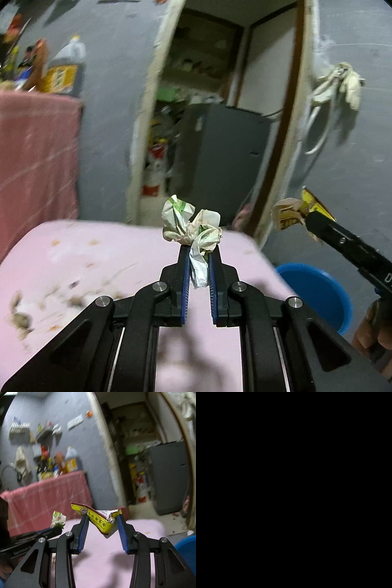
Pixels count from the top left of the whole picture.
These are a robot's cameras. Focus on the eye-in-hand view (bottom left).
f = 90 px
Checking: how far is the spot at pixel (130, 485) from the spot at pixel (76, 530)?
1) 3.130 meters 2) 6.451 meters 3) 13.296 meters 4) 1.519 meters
4
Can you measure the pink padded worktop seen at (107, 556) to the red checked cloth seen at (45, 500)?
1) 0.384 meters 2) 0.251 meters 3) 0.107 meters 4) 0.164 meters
1
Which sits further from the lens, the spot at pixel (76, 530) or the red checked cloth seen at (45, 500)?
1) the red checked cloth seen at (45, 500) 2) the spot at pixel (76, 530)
1
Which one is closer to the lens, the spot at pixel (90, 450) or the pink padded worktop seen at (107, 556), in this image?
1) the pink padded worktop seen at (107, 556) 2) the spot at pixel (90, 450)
1
